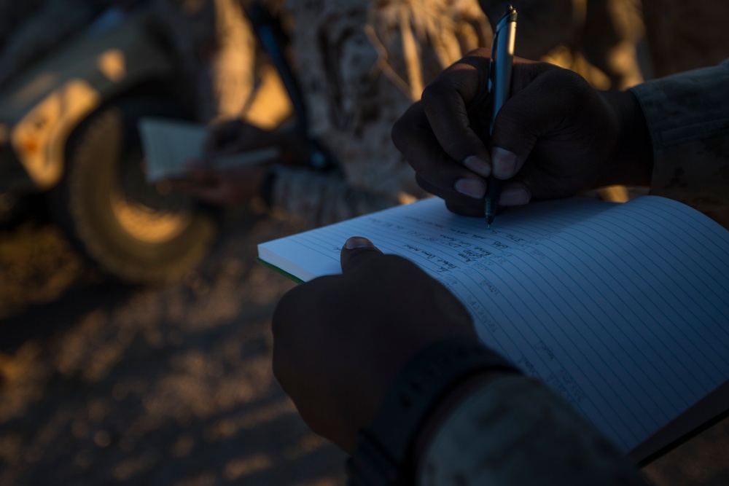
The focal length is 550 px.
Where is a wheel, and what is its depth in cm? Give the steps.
Position in the image: (128, 201)
Opposite edges: (87, 121), (168, 280)
Span in the image = √((168 - 87)² + (280 - 121)²) = 178 px
Physical span ≈ 85.0 cm
Distance from the camera = focal length · physical span / span in the image = 550 · 85.0 / 178 = 262.6 cm
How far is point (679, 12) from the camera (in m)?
1.560
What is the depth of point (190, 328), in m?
2.530
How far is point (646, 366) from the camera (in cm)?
62.6
